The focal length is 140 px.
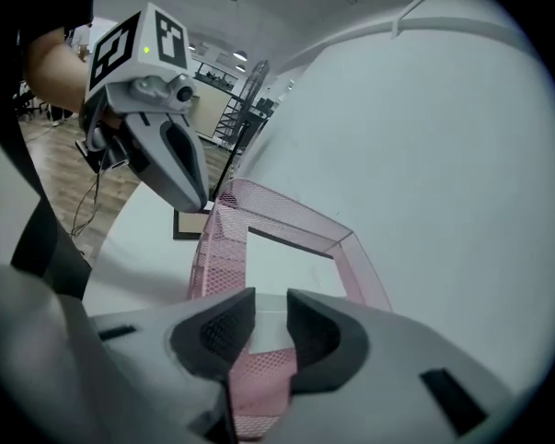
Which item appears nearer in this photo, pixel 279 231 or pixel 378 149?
pixel 279 231

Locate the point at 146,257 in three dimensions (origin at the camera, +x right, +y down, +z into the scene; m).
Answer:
(-0.385, 0.105, 0.310)

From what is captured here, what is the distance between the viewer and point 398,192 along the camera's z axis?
0.982 feet

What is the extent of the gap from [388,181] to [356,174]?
11.4cm

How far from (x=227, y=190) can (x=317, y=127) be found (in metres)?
0.723

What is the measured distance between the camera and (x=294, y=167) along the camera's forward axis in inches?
28.89

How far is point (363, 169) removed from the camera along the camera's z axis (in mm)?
400

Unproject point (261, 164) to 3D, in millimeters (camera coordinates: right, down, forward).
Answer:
(-134, -499, 1144)

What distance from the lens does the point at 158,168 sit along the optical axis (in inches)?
3.29

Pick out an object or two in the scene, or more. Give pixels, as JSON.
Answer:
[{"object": "notebook", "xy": [287, 268]}]

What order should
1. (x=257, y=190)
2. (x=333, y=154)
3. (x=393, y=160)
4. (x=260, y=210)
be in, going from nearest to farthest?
(x=257, y=190) → (x=260, y=210) → (x=393, y=160) → (x=333, y=154)

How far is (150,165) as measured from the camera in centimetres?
8.0

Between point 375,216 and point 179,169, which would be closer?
point 179,169

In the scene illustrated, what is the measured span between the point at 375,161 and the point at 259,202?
409mm

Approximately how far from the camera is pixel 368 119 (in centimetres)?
40.4

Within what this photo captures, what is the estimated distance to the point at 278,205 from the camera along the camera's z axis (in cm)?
21.3

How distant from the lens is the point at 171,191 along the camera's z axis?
4.03 inches

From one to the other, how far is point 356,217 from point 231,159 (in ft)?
3.733
